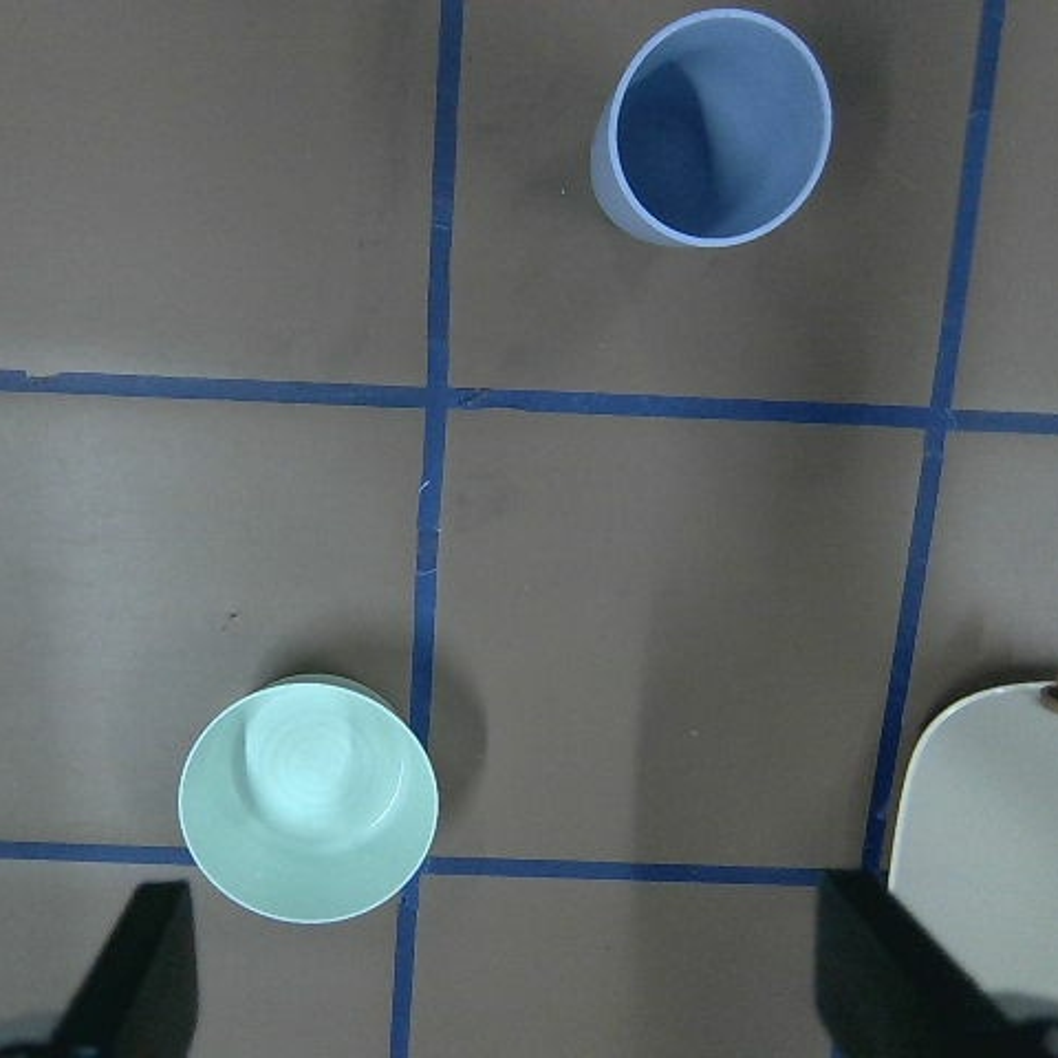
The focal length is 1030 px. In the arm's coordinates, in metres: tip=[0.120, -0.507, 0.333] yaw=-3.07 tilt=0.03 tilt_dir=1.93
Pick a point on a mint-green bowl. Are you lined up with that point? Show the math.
Mint-green bowl: at (309, 792)
Going straight down, the gripper lands at: (443, 549)
Error right in the picture ≈ -0.070 m
Error up in the picture ≈ -0.124 m
Picture right, in the arm's axes = (cos(yaw), sin(yaw)) = (cos(-3.07), sin(-3.07)) = (-0.997, -0.072)
Picture up, in the arm's axes = (-sin(yaw), cos(yaw)) = (0.072, -0.997)
Move = error right * picture right + error up * picture up = -0.070 * (-0.997, -0.072) + (-0.124) * (0.072, -0.997) = (0.061, 0.129) m
Target = tip + move = (0.120, -0.507) + (0.061, 0.129) = (0.181, -0.378) m
Length of the move = sqrt(0.061^2 + 0.129^2) = 0.143 m
Lined up (within 0.02 m)? 0.143 >= 0.02, so no
